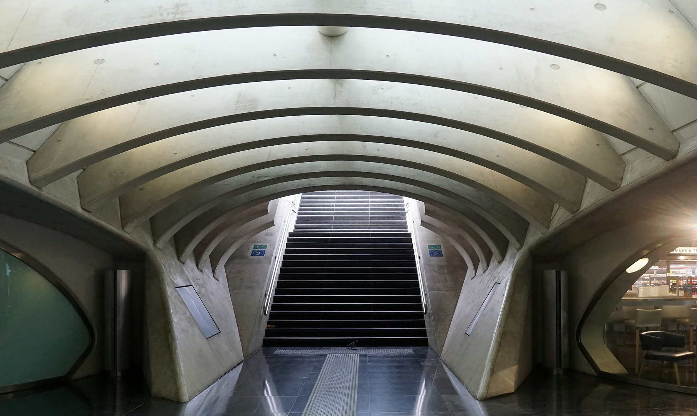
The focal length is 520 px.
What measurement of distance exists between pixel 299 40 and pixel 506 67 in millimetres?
2414

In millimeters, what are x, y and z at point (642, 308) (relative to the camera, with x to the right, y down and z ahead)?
(5411, 1860, 9586)

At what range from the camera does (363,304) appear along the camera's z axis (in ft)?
52.3

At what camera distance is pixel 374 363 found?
38.9 feet

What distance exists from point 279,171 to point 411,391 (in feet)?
16.9

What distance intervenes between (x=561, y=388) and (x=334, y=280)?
8.97 metres

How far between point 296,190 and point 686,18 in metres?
9.03

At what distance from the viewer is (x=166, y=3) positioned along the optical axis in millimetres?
4594

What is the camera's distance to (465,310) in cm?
1377

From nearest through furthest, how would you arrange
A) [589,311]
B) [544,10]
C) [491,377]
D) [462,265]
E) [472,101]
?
[544,10] → [472,101] → [491,377] → [589,311] → [462,265]

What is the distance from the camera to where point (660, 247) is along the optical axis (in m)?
9.20

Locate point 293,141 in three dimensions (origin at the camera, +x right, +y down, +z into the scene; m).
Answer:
(-0.92, -1.11, 8.66)

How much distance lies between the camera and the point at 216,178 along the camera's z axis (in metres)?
9.83

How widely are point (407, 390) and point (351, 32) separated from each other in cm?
625

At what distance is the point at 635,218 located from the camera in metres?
8.85

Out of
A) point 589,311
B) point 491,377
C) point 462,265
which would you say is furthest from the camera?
point 462,265

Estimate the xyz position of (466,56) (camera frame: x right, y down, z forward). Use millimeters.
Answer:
(1372, -1770, 6062)

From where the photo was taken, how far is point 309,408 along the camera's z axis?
7.97 meters

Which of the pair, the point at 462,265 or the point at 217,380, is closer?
the point at 217,380

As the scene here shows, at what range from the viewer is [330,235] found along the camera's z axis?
65.7 ft

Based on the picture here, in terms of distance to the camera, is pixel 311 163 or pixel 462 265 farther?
pixel 462 265

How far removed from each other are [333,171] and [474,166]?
2987mm
